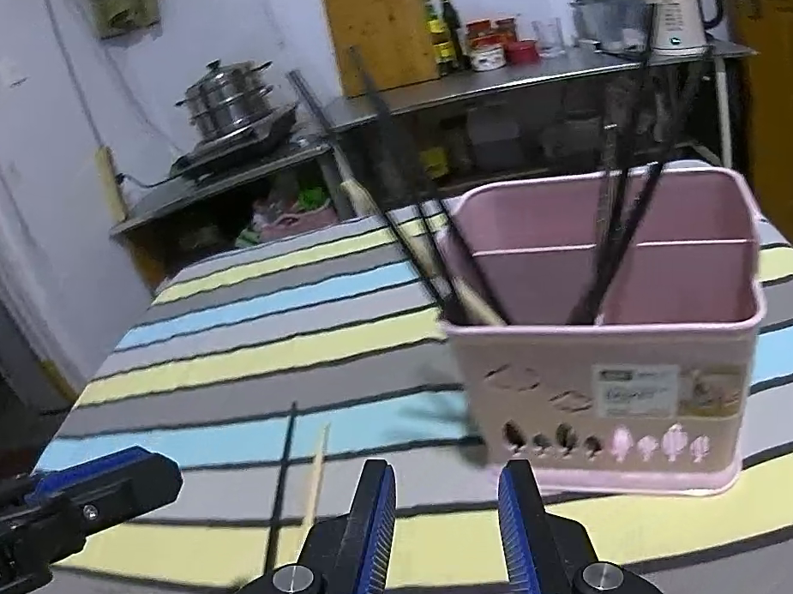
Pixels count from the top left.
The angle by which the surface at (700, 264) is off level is 80 deg.
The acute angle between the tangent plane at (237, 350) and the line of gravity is 90 deg.
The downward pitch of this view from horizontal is 29 deg.
